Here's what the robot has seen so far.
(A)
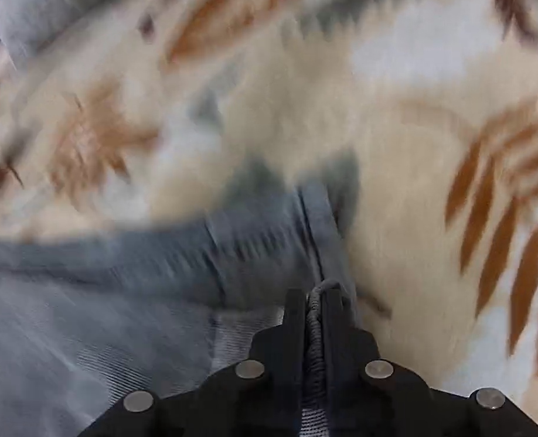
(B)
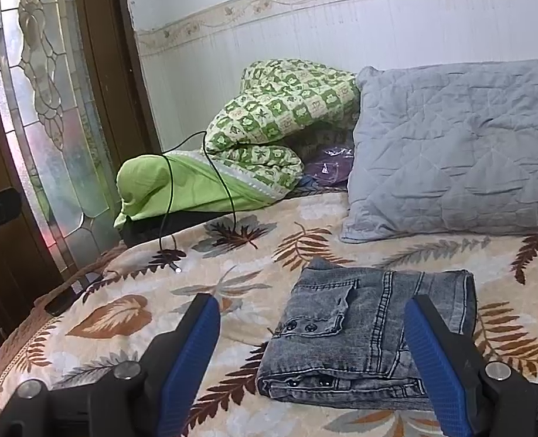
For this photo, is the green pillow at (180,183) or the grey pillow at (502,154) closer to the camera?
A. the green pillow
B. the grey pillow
B.

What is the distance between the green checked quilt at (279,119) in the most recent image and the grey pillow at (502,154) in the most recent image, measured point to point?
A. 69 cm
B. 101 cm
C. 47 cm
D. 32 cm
C.

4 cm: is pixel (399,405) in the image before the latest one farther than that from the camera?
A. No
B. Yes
B.

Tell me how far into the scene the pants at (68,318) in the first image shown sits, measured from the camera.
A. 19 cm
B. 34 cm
A.

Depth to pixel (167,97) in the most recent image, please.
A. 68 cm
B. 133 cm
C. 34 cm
B.

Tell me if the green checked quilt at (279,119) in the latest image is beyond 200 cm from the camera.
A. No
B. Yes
A.

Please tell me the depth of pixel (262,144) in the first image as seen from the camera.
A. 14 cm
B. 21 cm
B.

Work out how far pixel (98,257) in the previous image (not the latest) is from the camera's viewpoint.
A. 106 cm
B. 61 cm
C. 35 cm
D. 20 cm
D.

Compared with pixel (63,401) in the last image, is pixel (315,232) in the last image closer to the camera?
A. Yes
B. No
B.

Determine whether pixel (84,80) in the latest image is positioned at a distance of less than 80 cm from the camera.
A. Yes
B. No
B.

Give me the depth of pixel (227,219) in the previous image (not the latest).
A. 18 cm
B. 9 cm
A.

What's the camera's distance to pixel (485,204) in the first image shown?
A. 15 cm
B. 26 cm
A.

